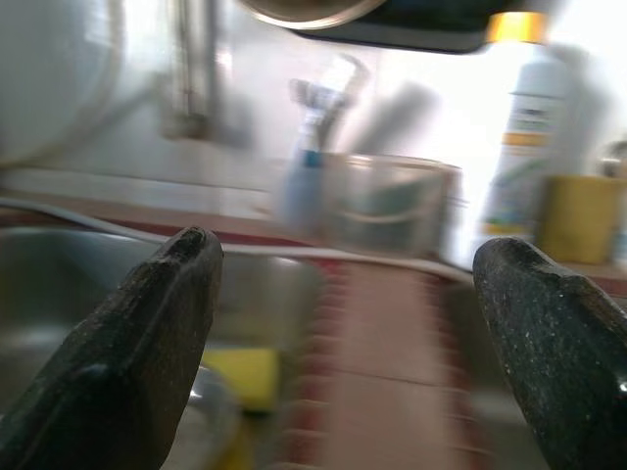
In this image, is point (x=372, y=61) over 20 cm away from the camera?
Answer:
Yes
